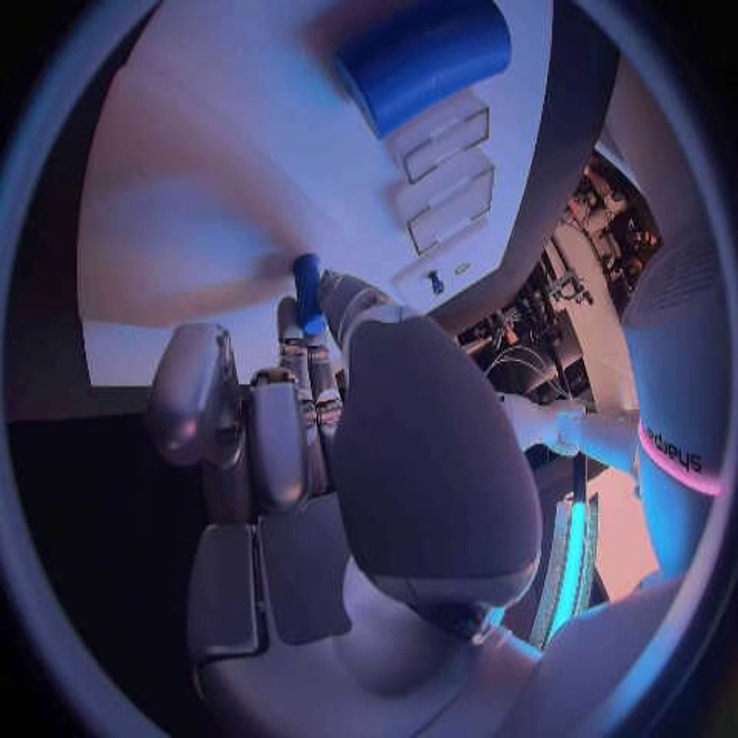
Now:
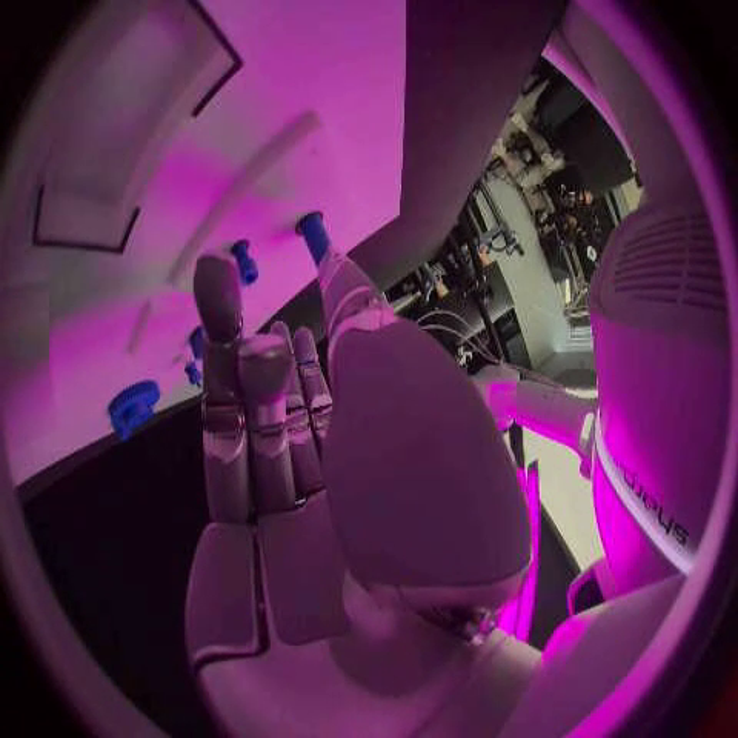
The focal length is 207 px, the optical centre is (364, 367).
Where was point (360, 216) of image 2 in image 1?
[479, 266]
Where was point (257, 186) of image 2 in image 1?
[454, 244]
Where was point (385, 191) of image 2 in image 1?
[495, 252]
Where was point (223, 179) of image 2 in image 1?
[445, 237]
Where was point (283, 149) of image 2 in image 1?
[469, 230]
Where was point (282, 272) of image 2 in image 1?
[431, 294]
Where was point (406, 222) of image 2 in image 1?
[500, 272]
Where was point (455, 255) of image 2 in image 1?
[529, 301]
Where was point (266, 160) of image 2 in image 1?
[462, 233]
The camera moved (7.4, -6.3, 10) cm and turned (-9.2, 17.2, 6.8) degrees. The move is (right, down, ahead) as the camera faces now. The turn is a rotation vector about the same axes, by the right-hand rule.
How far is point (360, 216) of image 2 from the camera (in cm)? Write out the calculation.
In image 1: (479, 266)
Lens distortion: too large to triangulate
Depth by eye ≈ 17.3 cm
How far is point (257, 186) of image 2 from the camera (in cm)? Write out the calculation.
In image 1: (454, 244)
Lens distortion: too large to triangulate
Depth by eye ≈ 7.8 cm
